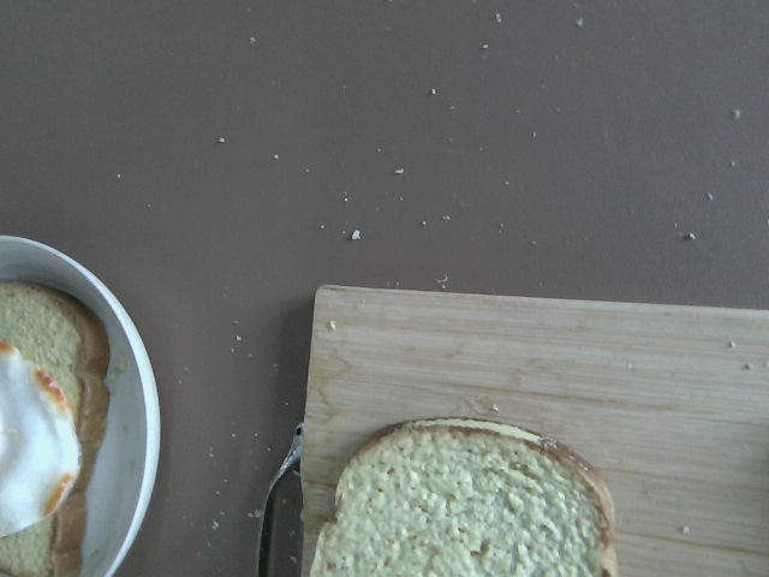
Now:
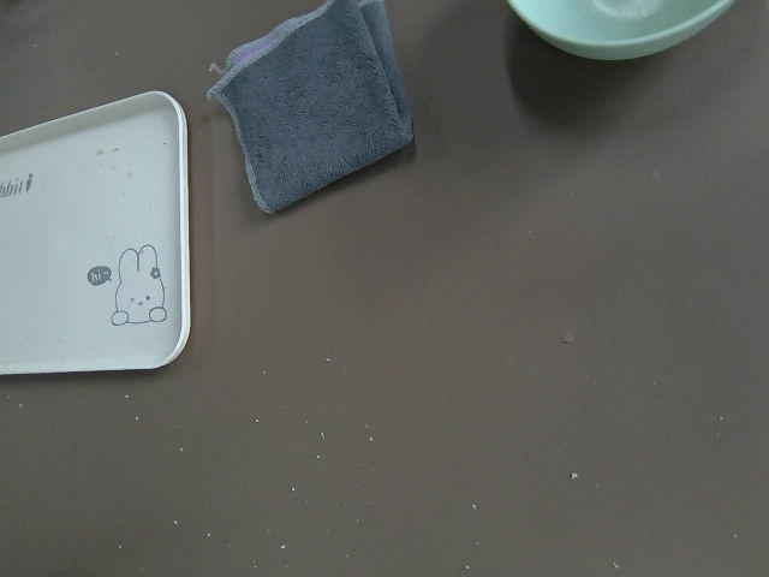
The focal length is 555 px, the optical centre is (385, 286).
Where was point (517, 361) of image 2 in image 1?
out of view
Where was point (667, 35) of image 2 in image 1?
out of view
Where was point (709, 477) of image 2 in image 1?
out of view
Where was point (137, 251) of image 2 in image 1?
out of view
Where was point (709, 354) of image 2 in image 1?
out of view
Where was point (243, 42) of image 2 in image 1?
out of view
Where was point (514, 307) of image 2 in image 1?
out of view
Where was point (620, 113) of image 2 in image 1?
out of view
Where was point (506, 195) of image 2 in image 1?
out of view
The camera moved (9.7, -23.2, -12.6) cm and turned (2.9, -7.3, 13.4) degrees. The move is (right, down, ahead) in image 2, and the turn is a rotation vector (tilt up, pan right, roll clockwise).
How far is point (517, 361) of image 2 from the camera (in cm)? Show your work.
In image 1: out of view, so can't triangulate
Depth ≈ 32.9 cm
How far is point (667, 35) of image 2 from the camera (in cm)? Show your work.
In image 1: out of view, so can't triangulate
Depth ≈ 25.7 cm
